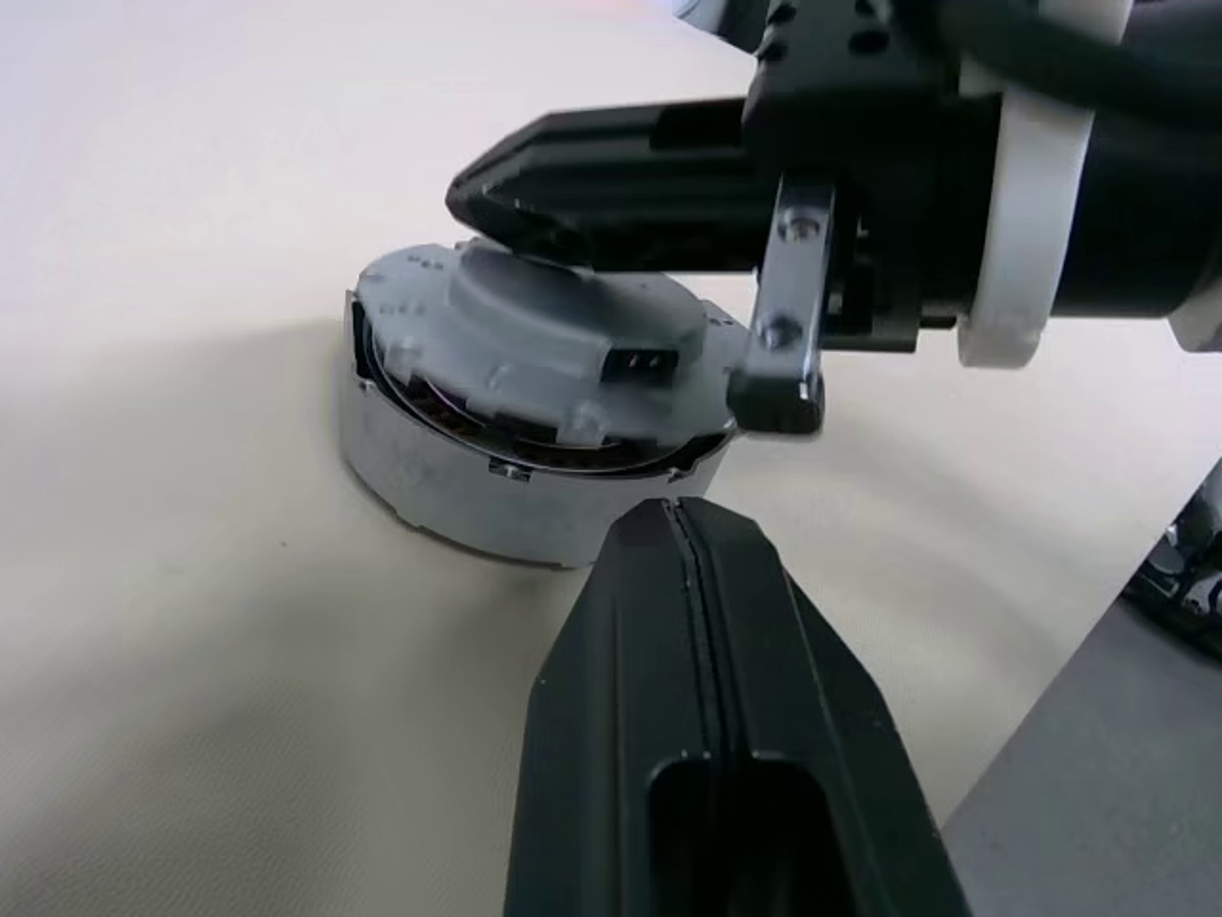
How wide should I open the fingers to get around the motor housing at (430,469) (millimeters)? 77 mm.
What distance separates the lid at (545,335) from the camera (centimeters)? 14.7 cm.
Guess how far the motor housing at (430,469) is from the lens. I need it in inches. 5.8 in.
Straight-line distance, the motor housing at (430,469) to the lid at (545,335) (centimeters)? 3.4 cm.
